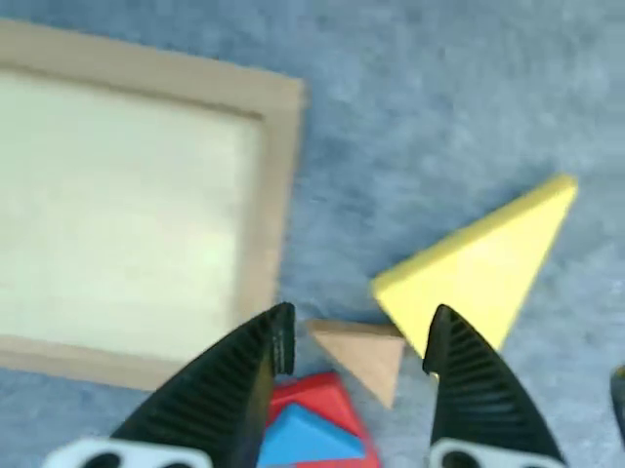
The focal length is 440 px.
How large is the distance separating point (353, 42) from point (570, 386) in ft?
0.499

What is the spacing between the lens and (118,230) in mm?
142

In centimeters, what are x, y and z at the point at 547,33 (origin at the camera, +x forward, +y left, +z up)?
(11.5, -5.8, 5.2)

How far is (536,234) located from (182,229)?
11.0cm

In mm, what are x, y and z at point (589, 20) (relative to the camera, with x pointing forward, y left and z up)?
(113, -68, 55)

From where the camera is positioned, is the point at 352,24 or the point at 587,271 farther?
the point at 587,271

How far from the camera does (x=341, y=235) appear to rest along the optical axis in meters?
0.144

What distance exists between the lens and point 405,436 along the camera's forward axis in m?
0.187

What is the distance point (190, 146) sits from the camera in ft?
0.420

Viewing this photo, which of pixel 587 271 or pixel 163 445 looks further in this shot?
pixel 587 271

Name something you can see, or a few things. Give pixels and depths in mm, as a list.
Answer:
- yellow triangle [479, 269]: 140 mm
- small tan triangle [363, 356]: 157 mm

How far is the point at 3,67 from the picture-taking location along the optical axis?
0.119 metres

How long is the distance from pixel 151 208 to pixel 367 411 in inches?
4.58

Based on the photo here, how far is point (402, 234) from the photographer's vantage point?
0.470 feet

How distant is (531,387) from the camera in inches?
6.82

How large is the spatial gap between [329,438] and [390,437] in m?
0.037

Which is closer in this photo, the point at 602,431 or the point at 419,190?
the point at 419,190

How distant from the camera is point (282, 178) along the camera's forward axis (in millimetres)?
125
